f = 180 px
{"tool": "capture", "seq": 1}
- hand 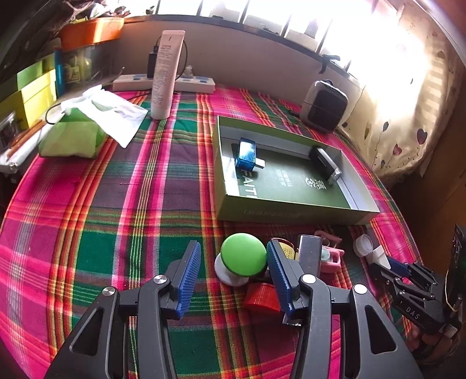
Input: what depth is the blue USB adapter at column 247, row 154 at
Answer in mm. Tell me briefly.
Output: I'd estimate 218 millimetres.
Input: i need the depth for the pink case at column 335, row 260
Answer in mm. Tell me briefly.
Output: Depth: 154 millimetres.
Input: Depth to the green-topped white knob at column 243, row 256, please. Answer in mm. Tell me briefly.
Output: 118 millimetres from the camera.
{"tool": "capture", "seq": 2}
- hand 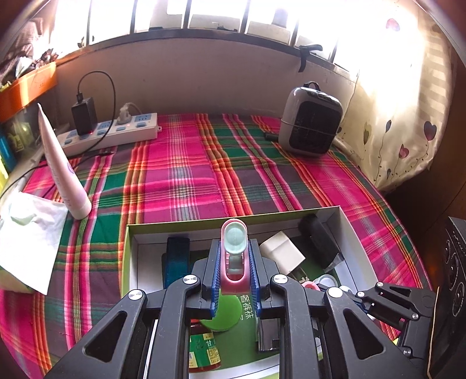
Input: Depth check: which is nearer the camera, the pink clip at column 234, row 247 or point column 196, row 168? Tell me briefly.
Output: The pink clip at column 234, row 247 is in front.
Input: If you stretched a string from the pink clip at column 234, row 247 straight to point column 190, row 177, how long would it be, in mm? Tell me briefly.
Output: Around 156 millimetres.
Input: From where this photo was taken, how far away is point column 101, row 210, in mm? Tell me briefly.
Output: About 180 millimetres.
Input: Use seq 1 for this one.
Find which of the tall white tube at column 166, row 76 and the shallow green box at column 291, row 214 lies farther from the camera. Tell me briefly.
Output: It would be the tall white tube.
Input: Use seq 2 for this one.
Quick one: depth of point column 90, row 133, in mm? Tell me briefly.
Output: It's roughly 251 millimetres from the lens.
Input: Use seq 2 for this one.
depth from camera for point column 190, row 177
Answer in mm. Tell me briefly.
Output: It's roughly 239 millimetres from the lens.
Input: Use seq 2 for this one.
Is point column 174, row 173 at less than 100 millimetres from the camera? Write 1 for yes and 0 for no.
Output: 0
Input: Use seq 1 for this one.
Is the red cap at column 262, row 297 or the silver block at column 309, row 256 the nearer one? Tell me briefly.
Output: That's the red cap.
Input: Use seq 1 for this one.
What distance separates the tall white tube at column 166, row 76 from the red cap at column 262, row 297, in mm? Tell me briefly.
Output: Around 281 millimetres, point to point.
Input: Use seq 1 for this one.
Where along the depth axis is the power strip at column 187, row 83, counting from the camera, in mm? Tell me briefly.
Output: It's 352 millimetres away.
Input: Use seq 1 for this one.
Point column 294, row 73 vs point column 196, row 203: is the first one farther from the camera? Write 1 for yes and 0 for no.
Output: 1
